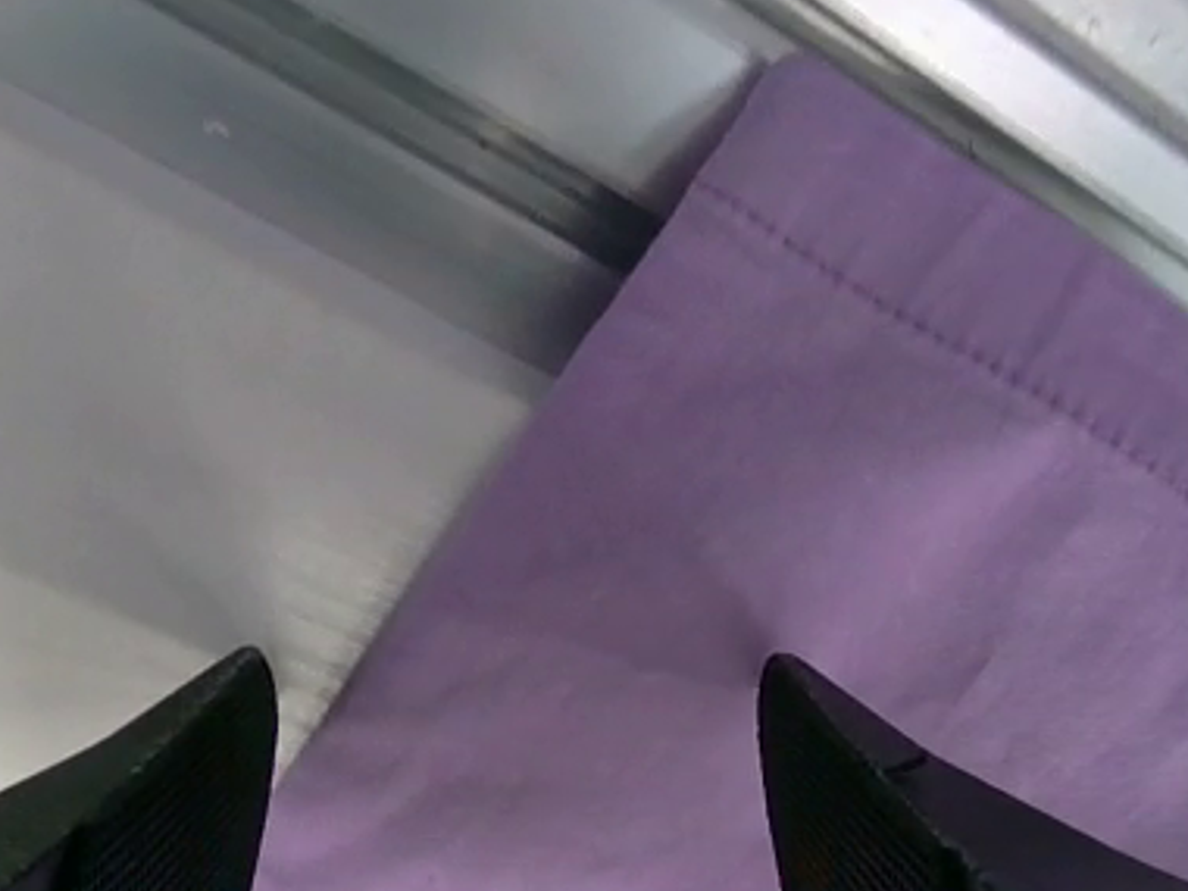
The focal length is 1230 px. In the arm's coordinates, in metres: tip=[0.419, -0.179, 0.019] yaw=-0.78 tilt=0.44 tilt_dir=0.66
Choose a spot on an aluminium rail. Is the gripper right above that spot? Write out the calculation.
Aluminium rail: pixel (311, 70)
Going straight down, the gripper lands at: (508, 657)
Offset right in the image ≈ -0.021 m
Offset up in the image ≈ 0.069 m
Image right, in the arm's axes = (cos(yaw), sin(yaw)) = (cos(-0.78), sin(-0.78)) = (0.711, -0.703)
Image up, in the arm's axes = (-sin(yaw), cos(yaw)) = (0.703, 0.711)
Move = offset right × image right + offset up × image up = -0.021 × (0.711, -0.703) + 0.069 × (0.703, 0.711) = (0.034, 0.064) m
New position = tip + move = (0.419, -0.179) + (0.034, 0.064) = (0.453, -0.115) m
Length of the move = √(0.034² + 0.064²) = 0.072 m
Lined up (within 0.02 m)? 0.072 ≥ 0.02, so no
